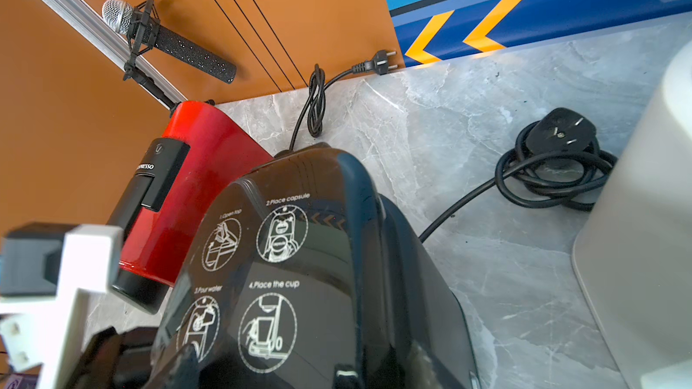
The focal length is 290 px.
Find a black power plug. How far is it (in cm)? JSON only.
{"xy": [565, 131], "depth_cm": 27.1}
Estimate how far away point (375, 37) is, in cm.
46.9
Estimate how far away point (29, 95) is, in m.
0.59
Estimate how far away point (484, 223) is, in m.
0.30
